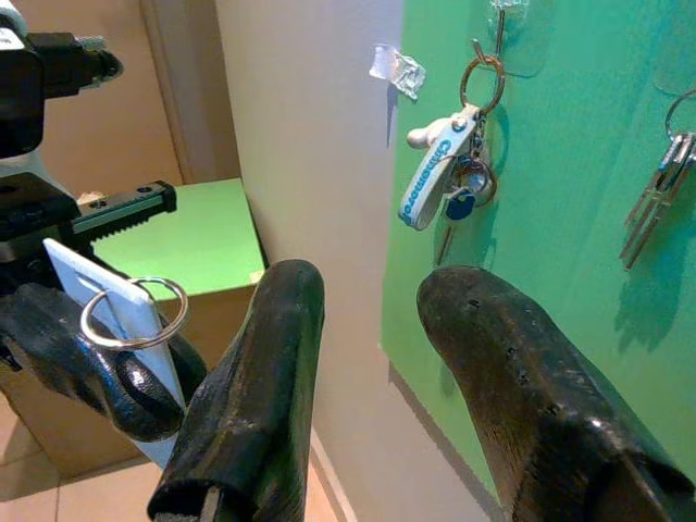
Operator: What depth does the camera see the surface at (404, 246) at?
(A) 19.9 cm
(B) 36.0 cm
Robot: B
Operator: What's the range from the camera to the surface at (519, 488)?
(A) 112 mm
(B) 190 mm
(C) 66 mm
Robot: C
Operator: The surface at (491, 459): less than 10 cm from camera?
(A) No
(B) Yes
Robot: B
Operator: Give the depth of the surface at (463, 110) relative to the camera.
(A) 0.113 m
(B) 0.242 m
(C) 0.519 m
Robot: B
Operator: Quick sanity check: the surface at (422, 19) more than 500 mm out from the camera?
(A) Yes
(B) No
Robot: B
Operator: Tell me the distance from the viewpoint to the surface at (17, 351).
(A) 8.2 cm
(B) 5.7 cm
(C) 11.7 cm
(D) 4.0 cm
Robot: C
